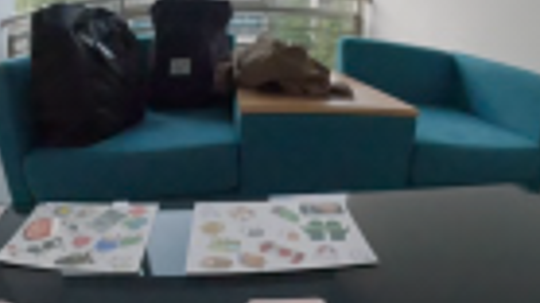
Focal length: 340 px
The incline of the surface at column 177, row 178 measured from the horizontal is 84°.
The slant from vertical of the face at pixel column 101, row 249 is 90°.
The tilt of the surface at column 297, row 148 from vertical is 1°.
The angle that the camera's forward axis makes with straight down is 70°.
